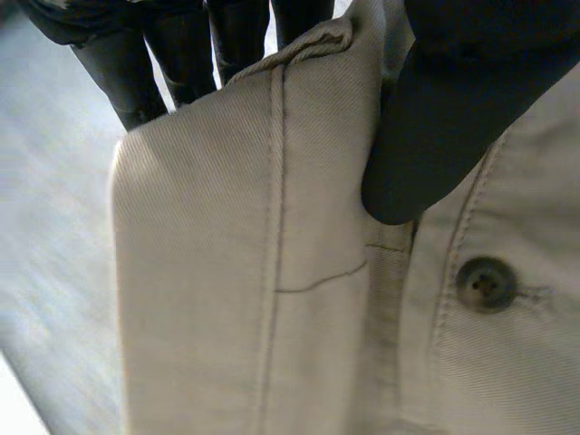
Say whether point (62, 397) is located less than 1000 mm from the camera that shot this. yep
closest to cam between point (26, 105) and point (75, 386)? point (75, 386)
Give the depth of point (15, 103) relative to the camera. 832 mm
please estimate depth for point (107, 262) 674 mm
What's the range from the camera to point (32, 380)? 631 mm
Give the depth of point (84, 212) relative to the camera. 720 mm
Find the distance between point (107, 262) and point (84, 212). 127 mm
